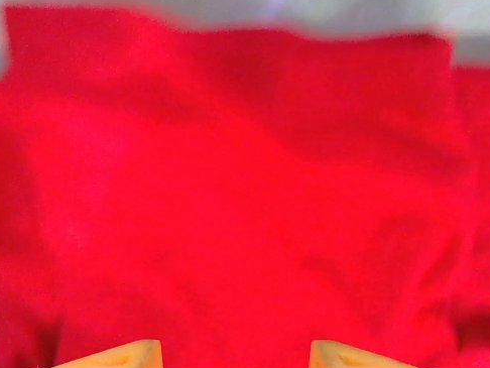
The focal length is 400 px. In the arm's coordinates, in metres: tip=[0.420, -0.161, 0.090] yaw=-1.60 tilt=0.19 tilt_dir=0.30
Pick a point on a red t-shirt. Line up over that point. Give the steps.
Red t-shirt: pixel (240, 193)
Spot straight below the gripper: (246, 231)
Error right in the picture ~ -0.003 m
Error up in the picture ~ 0.016 m
Picture right, in the arm's axes = (cos(yaw), sin(yaw)) = (cos(-1.60), sin(-1.60)) = (-0.029, -1.000)
Picture up, in the arm's axes = (-sin(yaw), cos(yaw)) = (1.000, -0.029)
Move = error right * picture right + error up * picture up = -0.003 * (-0.029, -1.000) + 0.016 * (1.000, -0.029) = (0.016, 0.003) m
Goal = tip + move = (0.420, -0.161) + (0.016, 0.003) = (0.436, -0.158) m
Distance to move = sqrt(0.016**2 + 0.003**2) = 0.016 m
Lined up already (within 0.02 m)? 0.016 < 0.02, so yes
